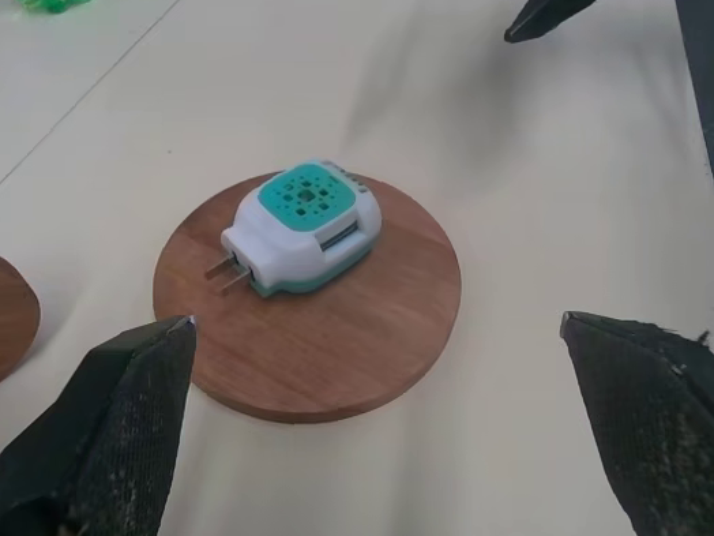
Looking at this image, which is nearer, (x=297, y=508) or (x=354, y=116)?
(x=297, y=508)

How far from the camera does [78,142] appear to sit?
325 millimetres

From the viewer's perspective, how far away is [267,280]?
0.708ft

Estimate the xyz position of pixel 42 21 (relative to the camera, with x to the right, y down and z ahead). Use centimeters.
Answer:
(-24.9, -19.6, 42.1)

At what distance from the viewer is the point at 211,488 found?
0.195 meters

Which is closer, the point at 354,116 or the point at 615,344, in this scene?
the point at 615,344

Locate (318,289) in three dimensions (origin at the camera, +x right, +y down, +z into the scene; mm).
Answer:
(-17, 10, 240)

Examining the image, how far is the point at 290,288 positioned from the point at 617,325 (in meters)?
0.153

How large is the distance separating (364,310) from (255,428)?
0.067 metres

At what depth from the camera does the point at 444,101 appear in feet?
1.150

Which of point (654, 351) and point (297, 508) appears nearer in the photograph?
point (654, 351)

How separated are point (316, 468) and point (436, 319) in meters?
0.079

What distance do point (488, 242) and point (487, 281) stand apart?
2.5cm

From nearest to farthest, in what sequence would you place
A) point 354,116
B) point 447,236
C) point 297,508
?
point 297,508 < point 447,236 < point 354,116

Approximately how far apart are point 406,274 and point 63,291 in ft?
0.534

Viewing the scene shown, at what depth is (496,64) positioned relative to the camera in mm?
378

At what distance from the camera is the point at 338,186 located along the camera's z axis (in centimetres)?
23.0

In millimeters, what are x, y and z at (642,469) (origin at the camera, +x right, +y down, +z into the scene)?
(41, 29, 78)

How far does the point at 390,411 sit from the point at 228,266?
9.6 cm

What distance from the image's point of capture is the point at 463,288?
10.07 inches

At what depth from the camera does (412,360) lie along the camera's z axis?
218 mm

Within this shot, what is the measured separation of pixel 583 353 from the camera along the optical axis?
3.80 inches

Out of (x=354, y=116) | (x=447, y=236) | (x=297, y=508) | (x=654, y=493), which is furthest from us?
(x=354, y=116)
